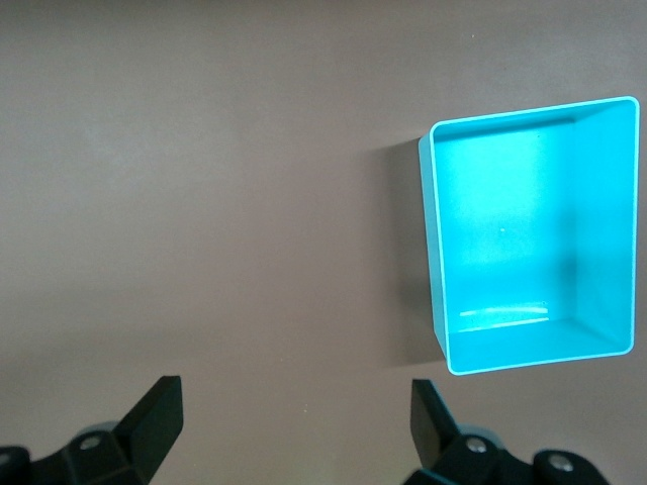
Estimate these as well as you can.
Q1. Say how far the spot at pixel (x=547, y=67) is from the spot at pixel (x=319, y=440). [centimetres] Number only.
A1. 65.6

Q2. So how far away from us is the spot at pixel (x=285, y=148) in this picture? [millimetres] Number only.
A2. 551

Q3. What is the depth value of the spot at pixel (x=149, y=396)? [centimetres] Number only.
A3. 13.1

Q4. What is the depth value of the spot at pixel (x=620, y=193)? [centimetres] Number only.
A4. 49.2

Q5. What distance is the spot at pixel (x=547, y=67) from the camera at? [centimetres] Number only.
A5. 53.1

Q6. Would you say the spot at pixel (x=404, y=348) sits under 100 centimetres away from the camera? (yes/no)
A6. yes

